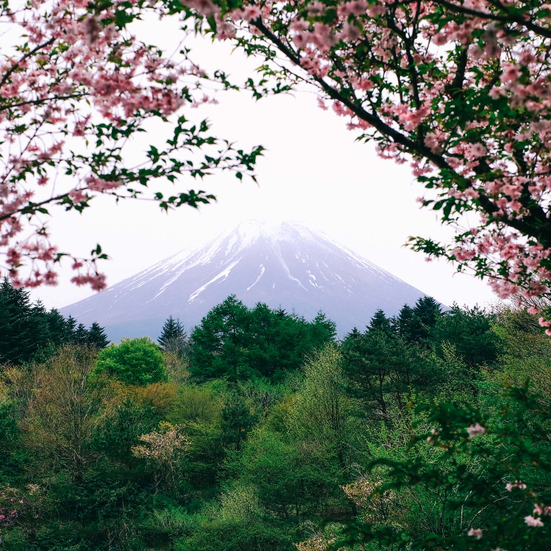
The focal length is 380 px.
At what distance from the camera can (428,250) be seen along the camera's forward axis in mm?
3926

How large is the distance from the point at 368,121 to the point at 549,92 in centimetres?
114

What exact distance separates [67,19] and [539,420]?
15058mm

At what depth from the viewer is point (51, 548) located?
13.9 metres

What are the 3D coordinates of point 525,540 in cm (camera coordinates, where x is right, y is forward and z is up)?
(131, 200, -139)

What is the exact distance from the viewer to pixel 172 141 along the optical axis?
2.71 m

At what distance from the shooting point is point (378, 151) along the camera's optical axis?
11.3 feet

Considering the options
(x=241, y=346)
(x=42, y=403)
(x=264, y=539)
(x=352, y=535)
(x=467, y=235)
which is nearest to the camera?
(x=352, y=535)

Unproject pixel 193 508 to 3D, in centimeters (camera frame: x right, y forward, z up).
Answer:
(-376, 1748, -1071)

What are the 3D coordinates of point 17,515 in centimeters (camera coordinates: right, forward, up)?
(-1027, 1511, -953)

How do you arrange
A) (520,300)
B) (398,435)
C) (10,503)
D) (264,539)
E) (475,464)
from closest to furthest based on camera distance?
(520,300) → (475,464) → (398,435) → (264,539) → (10,503)

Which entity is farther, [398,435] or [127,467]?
[127,467]

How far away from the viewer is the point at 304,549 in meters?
9.76

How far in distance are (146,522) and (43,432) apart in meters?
5.86

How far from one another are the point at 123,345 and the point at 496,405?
2278cm

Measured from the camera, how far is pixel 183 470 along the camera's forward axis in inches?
790

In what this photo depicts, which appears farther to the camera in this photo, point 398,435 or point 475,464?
point 398,435

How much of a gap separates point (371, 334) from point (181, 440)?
1076 centimetres

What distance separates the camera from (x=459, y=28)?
249 cm

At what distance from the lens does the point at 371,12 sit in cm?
230

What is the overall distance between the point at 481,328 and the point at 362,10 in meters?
25.0

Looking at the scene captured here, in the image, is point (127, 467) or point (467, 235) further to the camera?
point (127, 467)

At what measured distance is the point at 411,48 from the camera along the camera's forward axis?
9.57 ft
